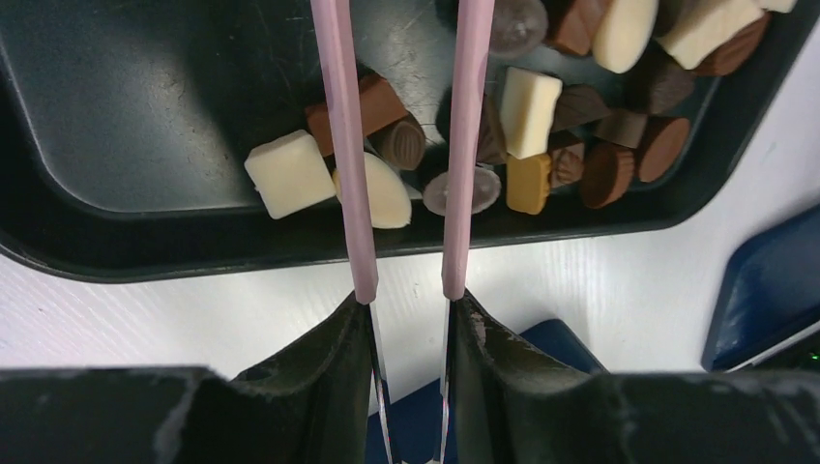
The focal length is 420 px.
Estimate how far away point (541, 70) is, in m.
0.187
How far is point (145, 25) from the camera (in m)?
0.132
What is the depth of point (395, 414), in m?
0.277
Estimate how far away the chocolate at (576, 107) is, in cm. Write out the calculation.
True size ≈ 1.7 cm
Edges: (570, 86), (582, 124)
Apparent size = sqrt((582 - 570)^2 + (124 - 86)^2) = 40 px
Depth = focal length * true size / apparent size = 420 * 1.7 / 40 = 17.9 cm
